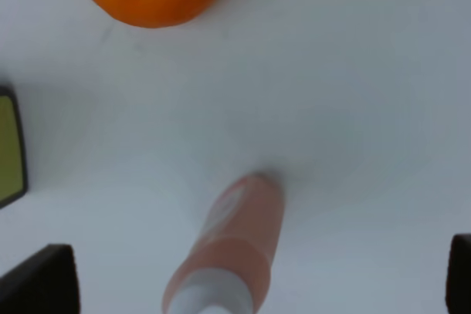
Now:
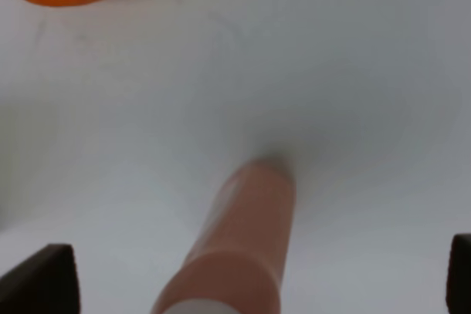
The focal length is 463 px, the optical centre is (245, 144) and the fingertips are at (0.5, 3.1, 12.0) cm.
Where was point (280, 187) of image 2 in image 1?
[273, 196]
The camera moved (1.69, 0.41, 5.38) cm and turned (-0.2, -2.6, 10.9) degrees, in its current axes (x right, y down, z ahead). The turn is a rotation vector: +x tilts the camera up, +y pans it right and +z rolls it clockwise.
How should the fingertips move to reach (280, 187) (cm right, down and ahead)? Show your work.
Same point in image 1: (273, 196)
Lens distortion: small
Corrected for the turn = (273, 196) rotated by (0.2, 2.6, -10.9) degrees = (303, 186)
Shift in x = 303 - 280 = 23 px
Pixels from centre = 303 - 245 = 58 px
Depth = (focal length × move right - pixels from centre × move ahead) / shift = (463 × 1.69 - 58 × 5.38) / 23 = (782.47 - 312.04) / 23 = 470.43 / 23 = 20.5 cm
Right of the camera = (x - centre x) × depth / focal length = (280 - 245) × 20.5 / 463 = 1.5 cm
Down from the camera = (y - centre y) × depth / focal length = (187 - 144) × 20.5 / 463 = 1.9 cm
From the fingertips = (right, down, depth) - fingertips = (1.5, 1.9, 20.5) - (0.5, 3.1, 12.0) = (1.0, -1.2, 8.5) cm
Is that point where the fingertips would close? no
